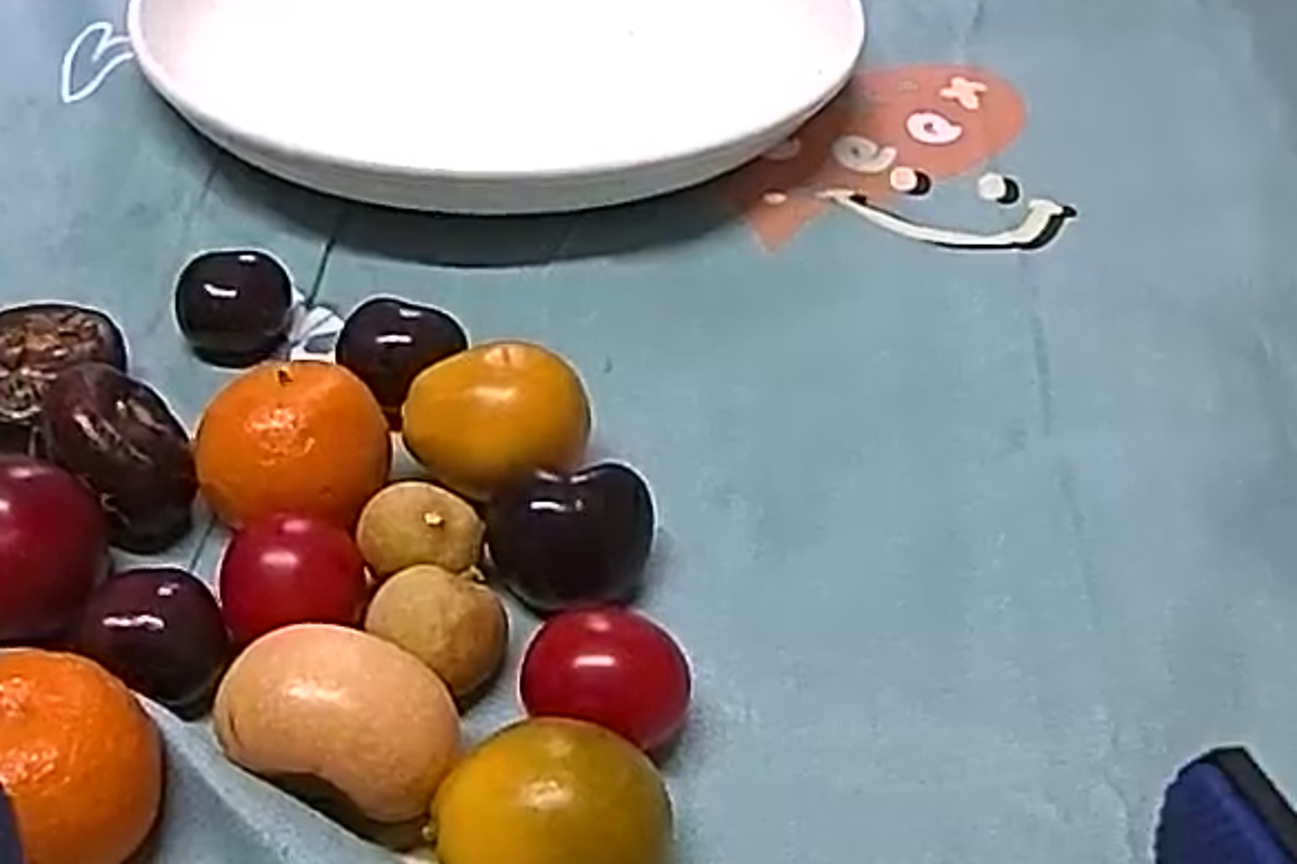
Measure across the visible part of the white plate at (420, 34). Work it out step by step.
Real span ~ 24.9 cm
Opposite edges: (129, 35), (860, 35)
Span in pixels = 860 - 129 = 731 px
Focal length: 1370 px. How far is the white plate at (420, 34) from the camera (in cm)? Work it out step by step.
Distance from the camera = focal length * real span / span in pixels = 1370 * 24.9 / 731 = 46.7 cm
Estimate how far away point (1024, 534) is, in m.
0.315
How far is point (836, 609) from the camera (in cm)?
29.7
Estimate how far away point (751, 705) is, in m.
0.277
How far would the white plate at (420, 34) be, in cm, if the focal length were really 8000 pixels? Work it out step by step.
Distance from the camera = focal length * real span / span in pixels = 8000 * 24.9 / 731 = 272.5 cm
